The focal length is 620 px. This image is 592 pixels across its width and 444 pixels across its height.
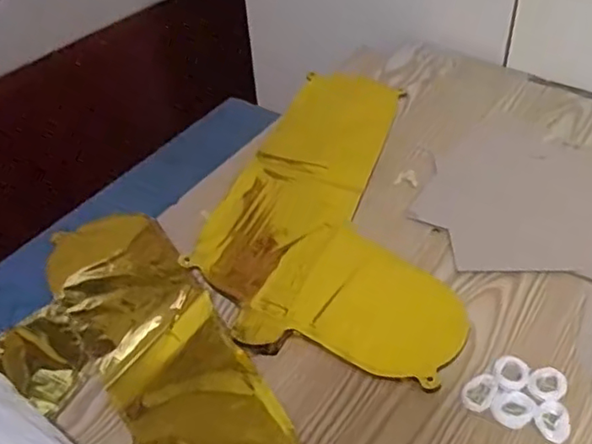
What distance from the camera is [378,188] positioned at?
2.048 ft

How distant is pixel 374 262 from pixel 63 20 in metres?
0.818

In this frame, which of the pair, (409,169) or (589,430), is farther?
(409,169)

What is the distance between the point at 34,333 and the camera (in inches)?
20.03

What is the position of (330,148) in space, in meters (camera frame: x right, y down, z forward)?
(0.038, -0.080, 0.669)

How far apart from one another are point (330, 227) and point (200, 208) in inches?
5.04

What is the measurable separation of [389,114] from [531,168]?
0.171 m

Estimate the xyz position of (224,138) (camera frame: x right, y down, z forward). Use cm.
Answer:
(-8.7, -10.1, 75.6)

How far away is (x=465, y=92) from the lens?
2.423 ft

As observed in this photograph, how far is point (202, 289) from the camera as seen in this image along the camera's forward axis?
0.529 meters

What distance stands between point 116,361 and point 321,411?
0.165m

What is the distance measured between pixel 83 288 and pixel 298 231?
19.8 centimetres

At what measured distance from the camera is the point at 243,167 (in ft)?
2.088

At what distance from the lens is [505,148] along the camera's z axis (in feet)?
2.150

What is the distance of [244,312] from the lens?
505 mm

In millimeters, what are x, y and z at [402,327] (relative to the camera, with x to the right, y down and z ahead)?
(85, 84, 492)

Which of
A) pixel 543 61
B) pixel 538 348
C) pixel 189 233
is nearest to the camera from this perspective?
pixel 538 348

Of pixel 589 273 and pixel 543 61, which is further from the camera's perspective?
pixel 543 61

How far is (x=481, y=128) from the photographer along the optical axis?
26.90 inches

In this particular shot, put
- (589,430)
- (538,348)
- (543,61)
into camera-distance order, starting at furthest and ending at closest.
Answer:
(543,61) → (538,348) → (589,430)

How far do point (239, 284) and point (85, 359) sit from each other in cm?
13.6

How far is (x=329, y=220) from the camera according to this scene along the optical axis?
0.591m
